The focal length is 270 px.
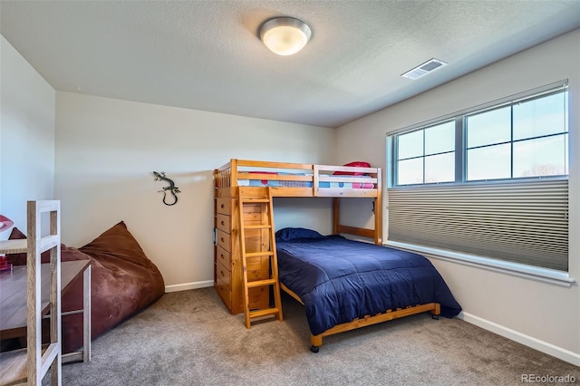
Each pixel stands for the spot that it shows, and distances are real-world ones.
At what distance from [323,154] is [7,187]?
12.8 feet

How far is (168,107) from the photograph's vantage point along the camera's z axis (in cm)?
360

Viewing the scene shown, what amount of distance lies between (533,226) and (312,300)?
6.38ft

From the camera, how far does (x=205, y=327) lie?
8.37 feet

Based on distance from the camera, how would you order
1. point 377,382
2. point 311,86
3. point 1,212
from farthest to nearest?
point 311,86 > point 1,212 > point 377,382

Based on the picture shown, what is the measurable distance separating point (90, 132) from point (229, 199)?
1.96 metres

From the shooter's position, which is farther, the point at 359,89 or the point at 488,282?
the point at 359,89

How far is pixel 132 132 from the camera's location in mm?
3436

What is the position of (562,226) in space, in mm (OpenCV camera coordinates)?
(2117, 257, 2084)

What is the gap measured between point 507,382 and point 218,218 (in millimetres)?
3108

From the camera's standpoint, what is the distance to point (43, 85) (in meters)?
2.81

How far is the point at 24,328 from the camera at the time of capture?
3.18 feet

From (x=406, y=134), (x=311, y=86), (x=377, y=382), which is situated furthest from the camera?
(x=406, y=134)

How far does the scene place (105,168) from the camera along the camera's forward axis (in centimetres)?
332

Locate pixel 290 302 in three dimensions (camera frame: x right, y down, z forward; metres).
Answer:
(0.01, 1.30, 3.19)

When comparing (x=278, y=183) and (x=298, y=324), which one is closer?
(x=298, y=324)

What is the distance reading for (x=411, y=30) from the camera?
78.2 inches

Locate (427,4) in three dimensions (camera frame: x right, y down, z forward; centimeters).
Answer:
(88, -121, 172)

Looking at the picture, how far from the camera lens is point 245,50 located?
225 cm

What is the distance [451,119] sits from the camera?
2.93 m

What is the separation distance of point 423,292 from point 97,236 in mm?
3729

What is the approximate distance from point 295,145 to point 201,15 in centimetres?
273

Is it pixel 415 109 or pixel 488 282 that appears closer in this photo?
pixel 488 282
